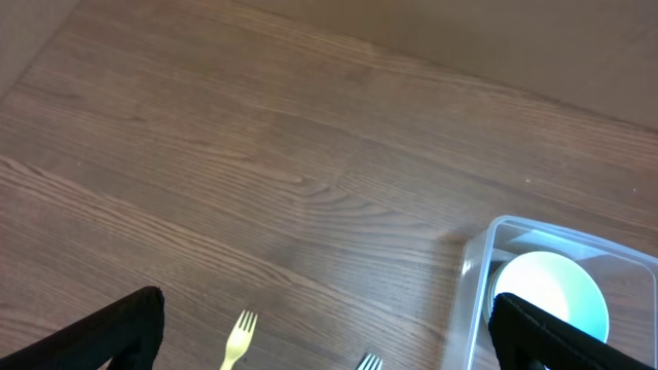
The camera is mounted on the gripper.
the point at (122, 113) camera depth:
49.4 cm.
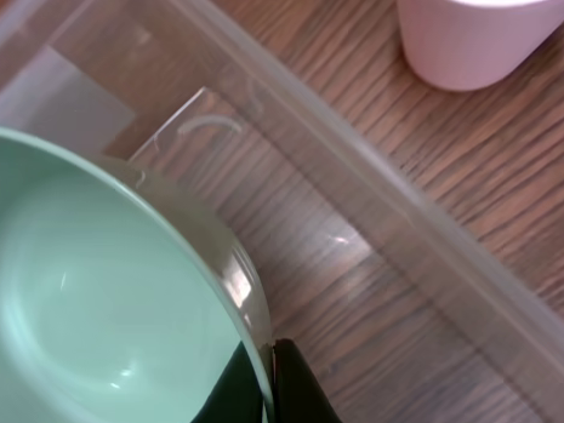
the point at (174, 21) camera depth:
24.7 cm.
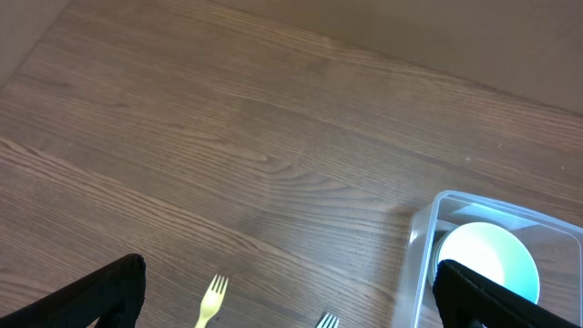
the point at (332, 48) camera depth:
53.2 cm.
